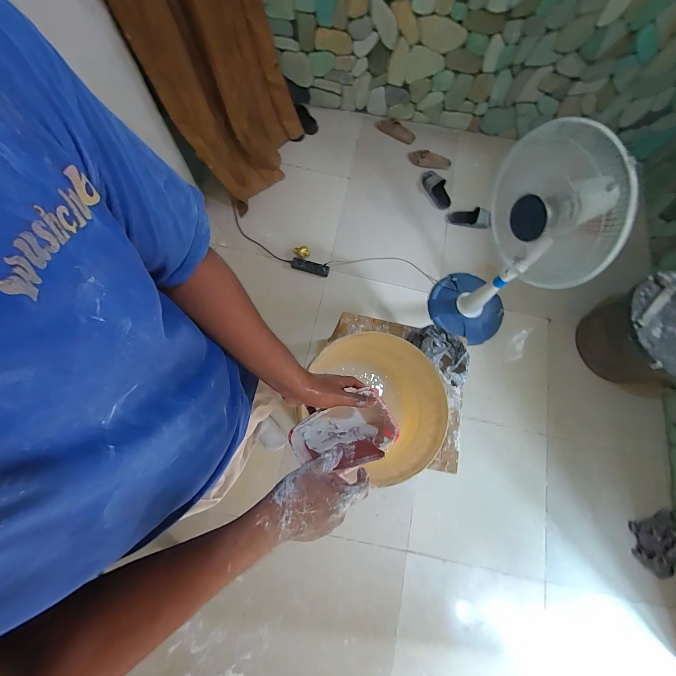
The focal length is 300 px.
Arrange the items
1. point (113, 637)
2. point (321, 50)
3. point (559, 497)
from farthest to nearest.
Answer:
point (321, 50) → point (559, 497) → point (113, 637)

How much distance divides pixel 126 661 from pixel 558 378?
1831mm

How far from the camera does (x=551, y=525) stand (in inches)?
51.94

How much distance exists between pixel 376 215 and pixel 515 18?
43.11 inches

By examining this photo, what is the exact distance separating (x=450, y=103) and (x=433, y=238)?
2.899ft

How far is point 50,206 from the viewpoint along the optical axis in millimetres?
159

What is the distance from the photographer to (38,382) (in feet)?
0.54

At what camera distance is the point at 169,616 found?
277mm

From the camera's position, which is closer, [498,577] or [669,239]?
[498,577]

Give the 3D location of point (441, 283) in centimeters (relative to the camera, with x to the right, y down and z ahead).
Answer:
(56.6, -29.7, 161.6)

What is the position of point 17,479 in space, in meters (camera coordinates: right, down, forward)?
(-0.176, 0.078, 0.162)

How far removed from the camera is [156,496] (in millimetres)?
280

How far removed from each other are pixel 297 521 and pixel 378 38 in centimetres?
220.9

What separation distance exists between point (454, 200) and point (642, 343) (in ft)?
3.80

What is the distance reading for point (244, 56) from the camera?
122.0 centimetres

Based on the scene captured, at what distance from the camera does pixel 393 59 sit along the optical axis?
1.67 m

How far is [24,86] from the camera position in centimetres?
14.9

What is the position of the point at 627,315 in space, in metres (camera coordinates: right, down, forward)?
(1.258, -0.098, 1.288)

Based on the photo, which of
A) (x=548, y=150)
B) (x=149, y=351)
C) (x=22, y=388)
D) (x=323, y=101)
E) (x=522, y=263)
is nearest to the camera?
(x=22, y=388)

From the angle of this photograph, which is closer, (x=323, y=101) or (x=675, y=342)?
(x=675, y=342)

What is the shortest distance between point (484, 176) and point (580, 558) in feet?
6.63

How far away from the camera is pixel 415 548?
1.25m

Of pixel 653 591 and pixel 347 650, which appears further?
pixel 653 591
